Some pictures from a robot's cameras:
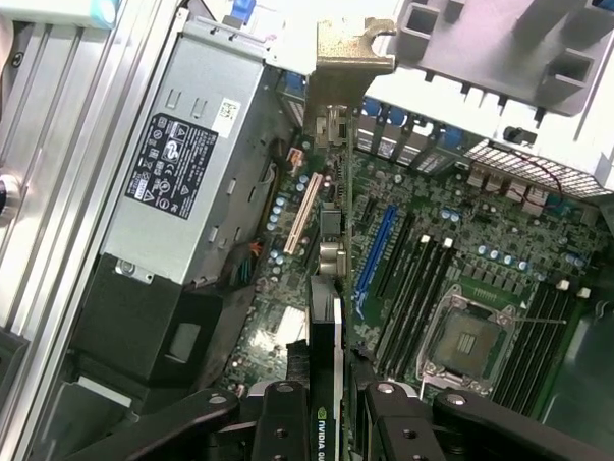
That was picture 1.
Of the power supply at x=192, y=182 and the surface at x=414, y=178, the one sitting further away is the surface at x=414, y=178.
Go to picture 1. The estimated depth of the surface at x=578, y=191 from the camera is 0.333 m.
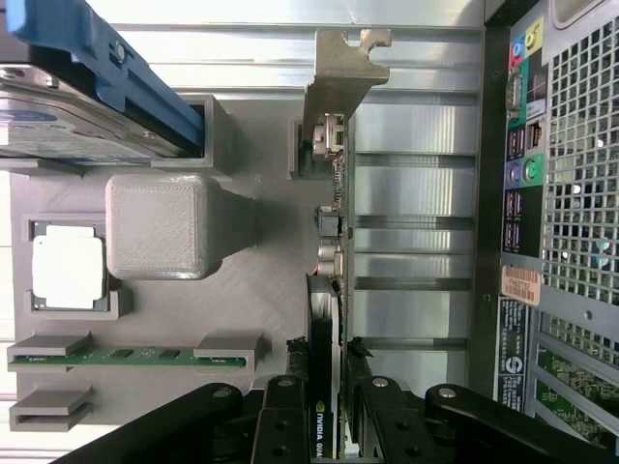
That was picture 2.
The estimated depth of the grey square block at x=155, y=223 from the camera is 0.100 m.
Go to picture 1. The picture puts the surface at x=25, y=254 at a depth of 0.472 m.
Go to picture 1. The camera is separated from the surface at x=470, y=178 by 0.381 m.
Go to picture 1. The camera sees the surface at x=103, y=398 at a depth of 0.306 m.
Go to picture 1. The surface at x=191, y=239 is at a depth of 0.279 m.
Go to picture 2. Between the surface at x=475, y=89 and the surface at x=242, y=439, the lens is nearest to the surface at x=242, y=439.
